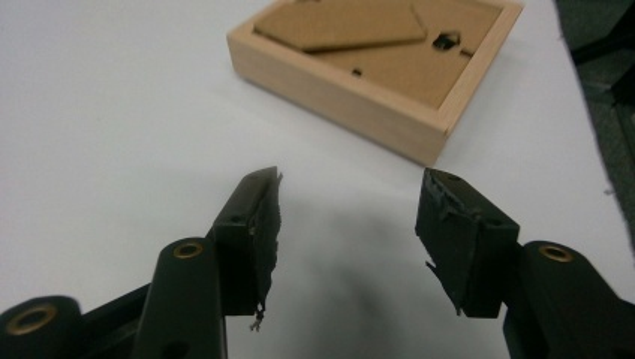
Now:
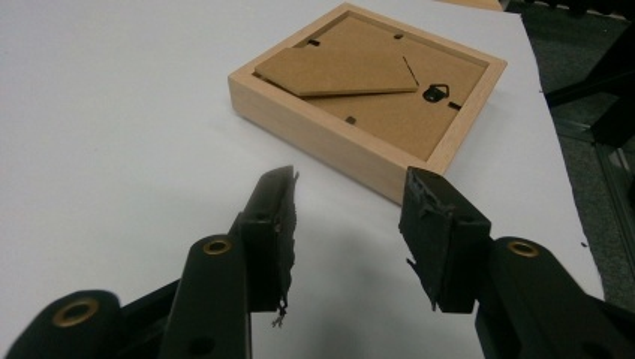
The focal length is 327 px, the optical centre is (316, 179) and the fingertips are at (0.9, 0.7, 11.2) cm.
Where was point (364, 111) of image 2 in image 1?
[371, 63]
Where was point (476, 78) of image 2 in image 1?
[490, 23]
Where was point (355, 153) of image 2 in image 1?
[363, 107]
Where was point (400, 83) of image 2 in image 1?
[408, 32]
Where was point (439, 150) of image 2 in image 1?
[451, 97]
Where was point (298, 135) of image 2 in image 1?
[303, 93]
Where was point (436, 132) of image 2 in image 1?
[447, 80]
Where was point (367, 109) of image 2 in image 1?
[374, 61]
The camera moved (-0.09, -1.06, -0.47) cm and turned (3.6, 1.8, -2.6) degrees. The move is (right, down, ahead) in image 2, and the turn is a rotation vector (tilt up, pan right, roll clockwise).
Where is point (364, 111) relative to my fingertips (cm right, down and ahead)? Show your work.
Match in image 1: (371, 63)
Lens distortion: small
With the camera's turn undone = (371, 63) rotated by (-3.6, -1.8, 2.6) degrees = (364, 88)
Shift in y = 88 - 111 = -23 px
Pixels from centre = 88 - 179 = -91 px
Depth = (focal length * move down - pixels from centre * move ahead) / shift = (327 * (-1.06) - (-91) * (-0.47)) / (-23) = (-346.62 - 42.77) / (-23) = -389.39 / (-23) = 16.9 cm
Right of the camera = (x - centre x) * depth / focal length = (364 - 316) * 16.9 / 327 = 2.5 cm
Down from the camera = (y - centre y) * depth / focal length = (111 - 179) * 16.9 / 327 = -3.5 cm
From the fingertips = (right, down, depth) - fingertips = (2.5, -3.5, 16.9) - (0.9, 0.7, 11.2) = (1.6, -4.2, 5.7) cm
Between the fingers? no
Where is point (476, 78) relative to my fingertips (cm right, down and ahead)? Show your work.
Match in image 1: (490, 23)
Lens distortion: small
With the camera's turn undone = (490, 23) rotated by (-3.6, -1.8, 2.6) degrees = (479, 57)
Shift in y = 57 - 78 = -21 px
Pixels from centre = 57 - 179 = -122 px
Depth = (focal length * move down - pixels from centre * move ahead) / shift = (327 * (-1.06) - (-122) * (-0.47)) / (-21) = (-346.62 - 57.34) / (-21) = -403.96 / (-21) = 19.2 cm
Right of the camera = (x - centre x) * depth / focal length = (476 - 316) * 19.2 / 327 = 9.4 cm
Down from the camera = (y - centre y) * depth / focal length = (78 - 179) * 19.2 / 327 = -5.9 cm
From the fingertips = (right, down, depth) - fingertips = (9.4, -5.9, 19.2) - (0.9, 0.7, 11.2) = (8.5, -6.6, 8.0) cm
Between the fingers? no
